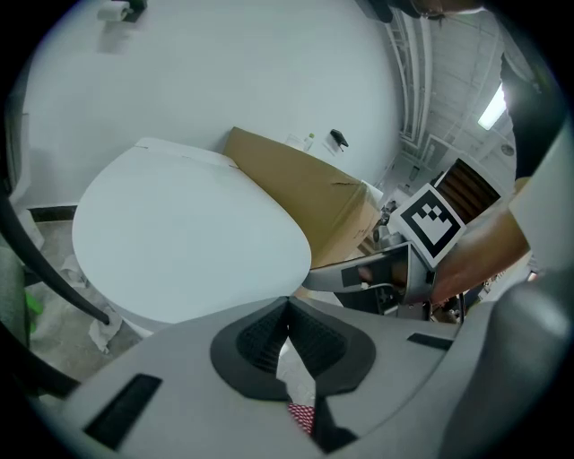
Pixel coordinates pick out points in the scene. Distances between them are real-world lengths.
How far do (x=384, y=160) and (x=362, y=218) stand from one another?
323.1 cm

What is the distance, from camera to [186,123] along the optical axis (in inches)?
19.16

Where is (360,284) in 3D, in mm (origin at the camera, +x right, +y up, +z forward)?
(78, -56, 126)

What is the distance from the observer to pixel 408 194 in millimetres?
3028

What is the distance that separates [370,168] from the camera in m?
2.221

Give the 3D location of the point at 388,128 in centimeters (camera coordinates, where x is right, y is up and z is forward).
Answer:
(175.3, 174.0, 164.4)

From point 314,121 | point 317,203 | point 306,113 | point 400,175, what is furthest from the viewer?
point 400,175

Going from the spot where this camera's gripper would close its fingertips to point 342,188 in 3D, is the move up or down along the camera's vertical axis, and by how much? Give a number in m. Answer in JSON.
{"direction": "up", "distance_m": 0.148}

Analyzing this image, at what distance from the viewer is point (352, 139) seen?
134.4 centimetres

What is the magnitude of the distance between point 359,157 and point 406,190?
274.9cm

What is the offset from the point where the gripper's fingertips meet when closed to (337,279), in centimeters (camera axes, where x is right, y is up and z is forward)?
(5.0, 0.0, 3.0)

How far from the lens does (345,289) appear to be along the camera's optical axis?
0.133m

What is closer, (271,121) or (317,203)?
(317,203)

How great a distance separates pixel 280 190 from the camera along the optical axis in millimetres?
401

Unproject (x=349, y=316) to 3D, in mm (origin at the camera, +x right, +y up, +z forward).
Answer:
(41, -54, 74)

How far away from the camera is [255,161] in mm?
484

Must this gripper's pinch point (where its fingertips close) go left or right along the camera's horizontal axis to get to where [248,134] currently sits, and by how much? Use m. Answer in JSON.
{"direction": "left", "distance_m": 0.171}

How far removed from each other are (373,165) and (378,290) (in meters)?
2.893

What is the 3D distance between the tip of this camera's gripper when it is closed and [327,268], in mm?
58

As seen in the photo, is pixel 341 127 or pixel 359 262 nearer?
pixel 359 262

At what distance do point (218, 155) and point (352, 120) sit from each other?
1.456 m

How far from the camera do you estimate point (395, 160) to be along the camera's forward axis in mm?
2884

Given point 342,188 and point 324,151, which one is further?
point 324,151

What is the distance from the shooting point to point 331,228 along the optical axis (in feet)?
1.032

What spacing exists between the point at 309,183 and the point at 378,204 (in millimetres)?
353

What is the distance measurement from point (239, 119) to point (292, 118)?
401 millimetres

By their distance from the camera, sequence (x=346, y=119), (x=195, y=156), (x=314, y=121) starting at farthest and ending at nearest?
(x=346, y=119) → (x=314, y=121) → (x=195, y=156)
